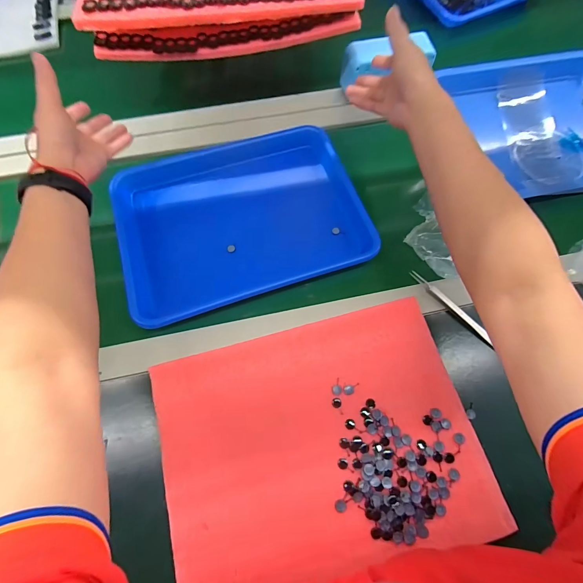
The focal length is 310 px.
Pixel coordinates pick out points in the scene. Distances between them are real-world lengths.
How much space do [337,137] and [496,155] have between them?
0.259m

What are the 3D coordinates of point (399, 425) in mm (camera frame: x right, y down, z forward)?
(121, 151, 345)

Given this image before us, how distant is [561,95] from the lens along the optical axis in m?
0.556

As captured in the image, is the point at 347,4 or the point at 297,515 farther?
the point at 347,4

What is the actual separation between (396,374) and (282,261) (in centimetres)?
20.9

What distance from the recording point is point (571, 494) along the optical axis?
0.184 meters

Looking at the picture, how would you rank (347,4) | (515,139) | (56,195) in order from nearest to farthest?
(56,195)
(347,4)
(515,139)

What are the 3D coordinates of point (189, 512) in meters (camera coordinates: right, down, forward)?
(-0.104, 0.226, 0.314)

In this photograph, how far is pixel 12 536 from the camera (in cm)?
14.7

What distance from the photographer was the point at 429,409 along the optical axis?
1.163 feet

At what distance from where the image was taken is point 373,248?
41.0 cm

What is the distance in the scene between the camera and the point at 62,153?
326 millimetres

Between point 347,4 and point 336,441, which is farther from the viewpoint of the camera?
point 347,4

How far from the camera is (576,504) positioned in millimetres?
182

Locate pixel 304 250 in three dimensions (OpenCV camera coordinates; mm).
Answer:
(18, -59, 438)

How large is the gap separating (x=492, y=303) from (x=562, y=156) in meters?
0.403

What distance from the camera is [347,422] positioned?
0.348 m

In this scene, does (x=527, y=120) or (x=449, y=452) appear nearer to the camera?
(x=449, y=452)

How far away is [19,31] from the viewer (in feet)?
1.955

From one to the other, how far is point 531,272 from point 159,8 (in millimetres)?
501

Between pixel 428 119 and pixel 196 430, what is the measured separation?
42.3 centimetres

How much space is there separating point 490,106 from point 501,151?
0.093m

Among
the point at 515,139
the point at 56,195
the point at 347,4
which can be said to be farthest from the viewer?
the point at 515,139
